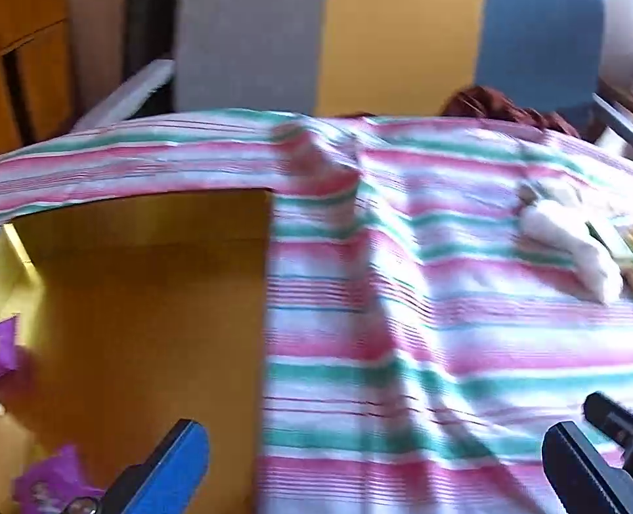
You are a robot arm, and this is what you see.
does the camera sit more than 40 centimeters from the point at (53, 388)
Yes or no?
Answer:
No.
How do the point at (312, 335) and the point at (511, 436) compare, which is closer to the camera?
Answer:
The point at (511, 436), it seems.
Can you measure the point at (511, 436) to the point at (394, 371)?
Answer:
8.4 centimeters or so.
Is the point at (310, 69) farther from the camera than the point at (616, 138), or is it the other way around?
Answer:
The point at (616, 138) is deeper.
